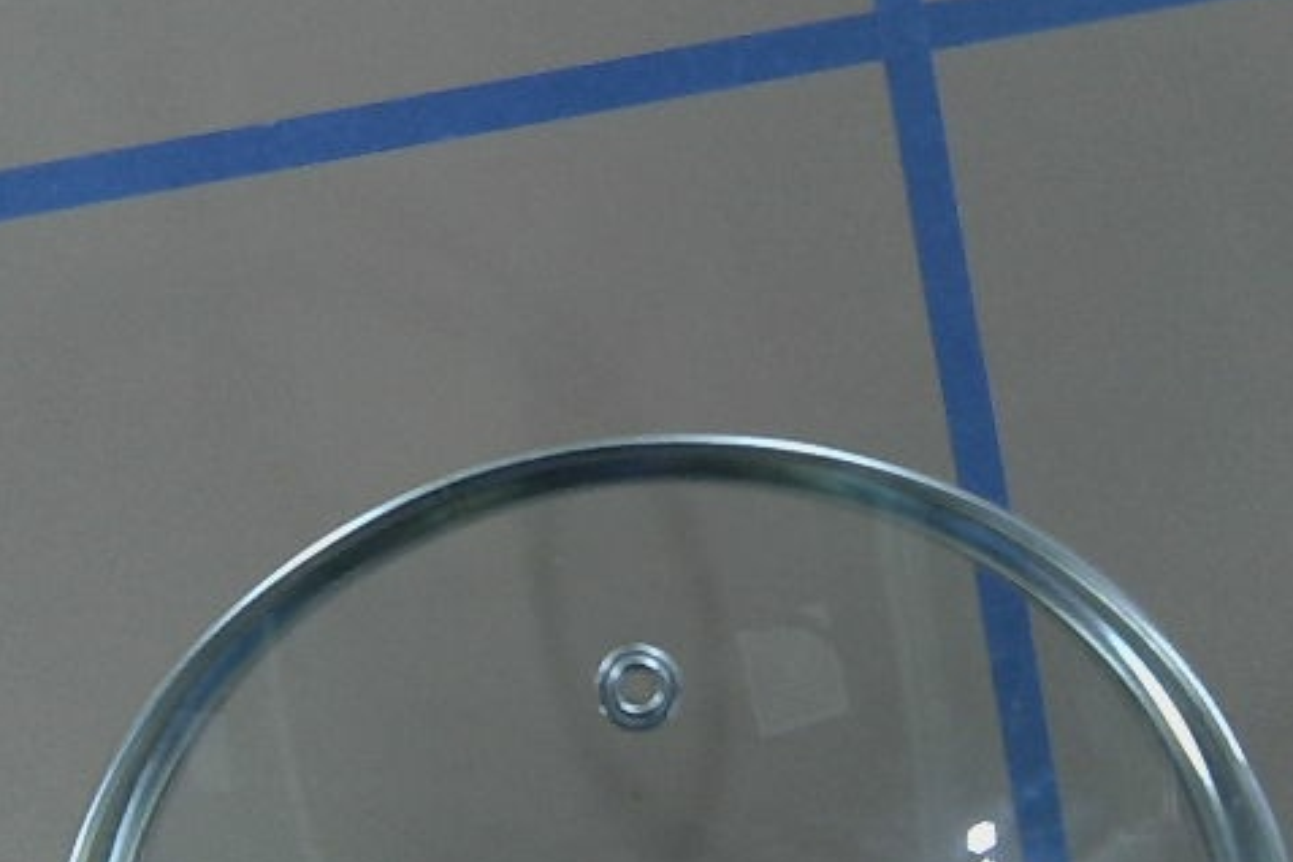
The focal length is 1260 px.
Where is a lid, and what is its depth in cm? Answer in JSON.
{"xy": [565, 849], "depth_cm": 24.7}
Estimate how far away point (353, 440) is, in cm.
26.4
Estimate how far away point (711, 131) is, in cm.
26.2
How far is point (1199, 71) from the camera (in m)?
0.264
